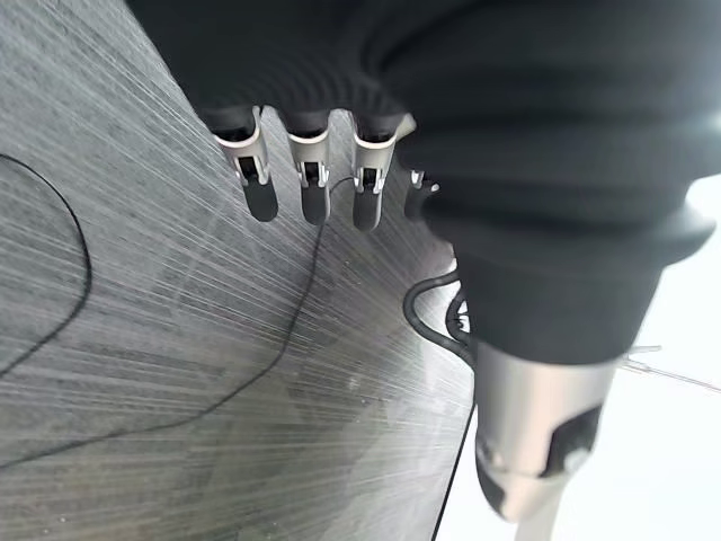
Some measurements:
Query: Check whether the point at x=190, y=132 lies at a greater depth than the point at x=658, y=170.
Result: Yes.
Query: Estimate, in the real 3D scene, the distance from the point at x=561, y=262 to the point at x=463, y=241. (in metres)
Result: Roughly 0.016 meters.
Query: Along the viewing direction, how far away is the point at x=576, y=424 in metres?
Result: Roughly 0.058 meters.
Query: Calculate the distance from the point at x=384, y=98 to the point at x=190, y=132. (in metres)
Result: Roughly 0.763 meters.
